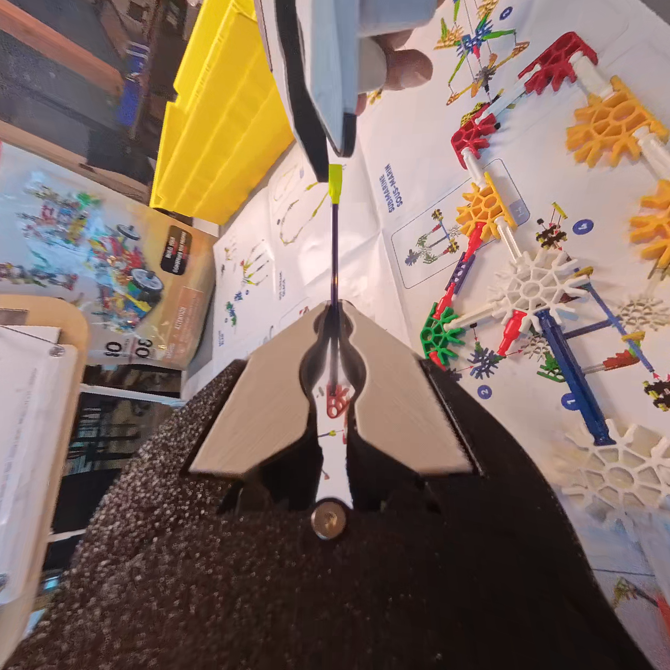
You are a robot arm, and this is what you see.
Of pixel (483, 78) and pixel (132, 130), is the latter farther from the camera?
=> Yes.
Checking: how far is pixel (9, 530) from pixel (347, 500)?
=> 0.272 m.
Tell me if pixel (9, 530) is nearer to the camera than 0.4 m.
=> Yes.
